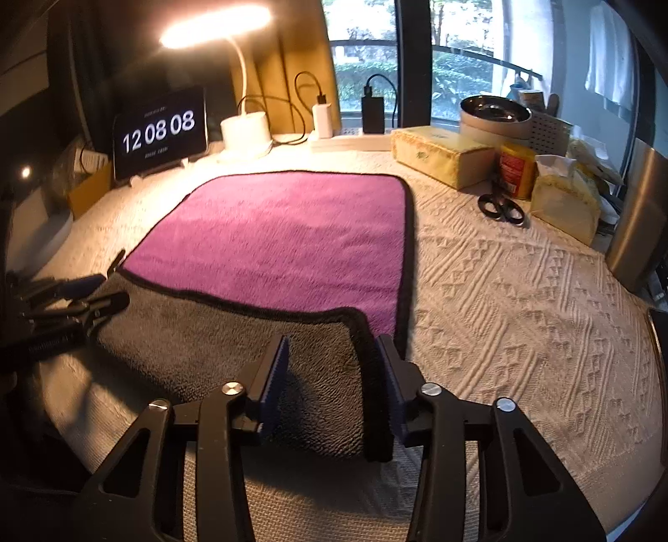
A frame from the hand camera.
Q1. Which is nearest the camera out of point (440,195) and point (364,407)?
A1. point (364,407)

Q2. Which is nearest the camera out of point (256,224) and point (289,402)?
A2. point (289,402)

Q3. Which is nearest the camera out of point (448,425) and point (404,376)?
A3. point (448,425)

Q4. Please report the distance between the lens and point (295,487). (Unit: metres) Number only.
A4. 0.091

